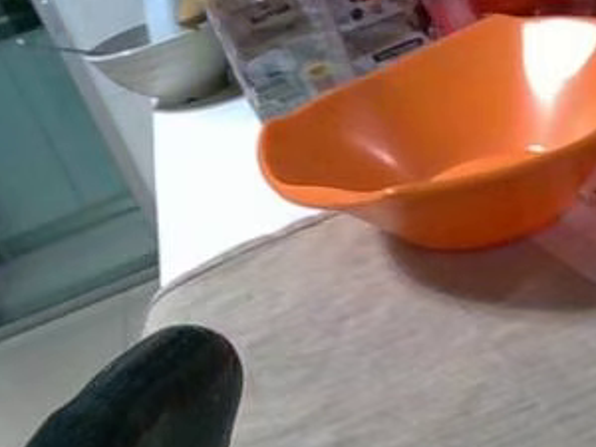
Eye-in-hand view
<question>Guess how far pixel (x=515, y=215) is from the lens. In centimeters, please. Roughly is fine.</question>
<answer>About 33 centimeters</answer>
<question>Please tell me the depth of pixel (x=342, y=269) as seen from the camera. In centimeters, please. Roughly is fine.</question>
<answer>About 39 centimeters</answer>
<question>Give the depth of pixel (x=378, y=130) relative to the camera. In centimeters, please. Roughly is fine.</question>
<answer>About 44 centimeters</answer>
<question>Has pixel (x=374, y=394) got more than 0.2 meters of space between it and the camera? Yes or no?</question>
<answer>Yes</answer>
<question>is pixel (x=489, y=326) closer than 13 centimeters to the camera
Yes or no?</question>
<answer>No</answer>
